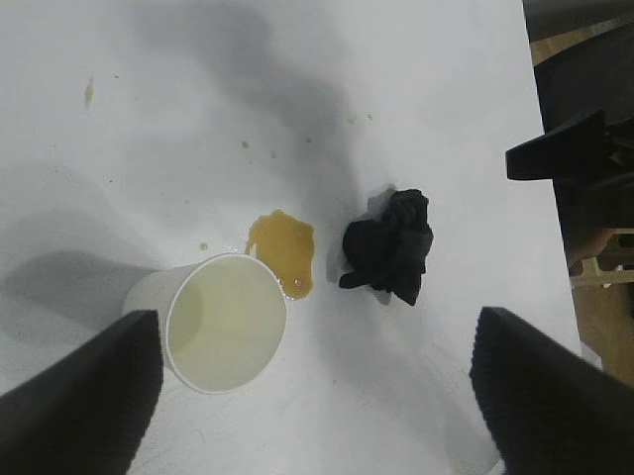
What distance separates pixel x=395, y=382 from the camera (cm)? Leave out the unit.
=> 46.0
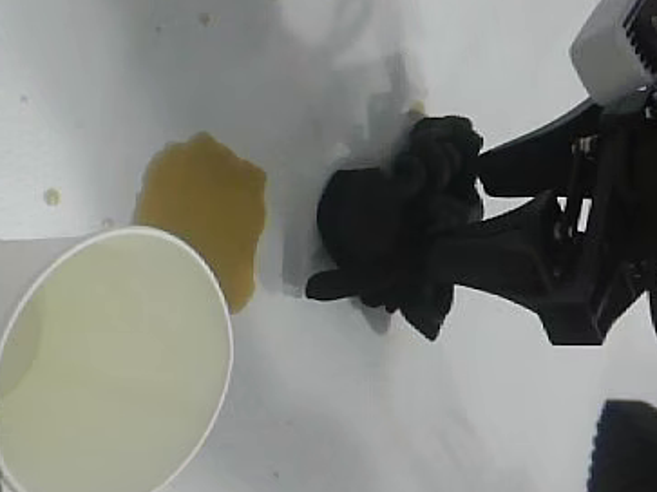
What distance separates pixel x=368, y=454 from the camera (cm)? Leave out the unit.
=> 43.5
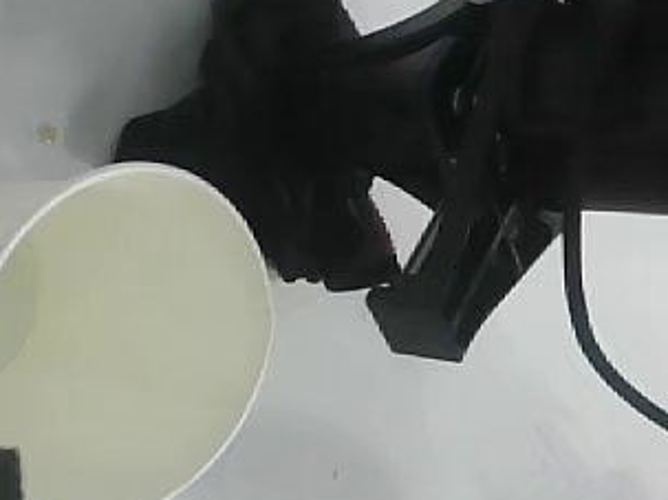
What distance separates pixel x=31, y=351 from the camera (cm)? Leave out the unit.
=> 28.1
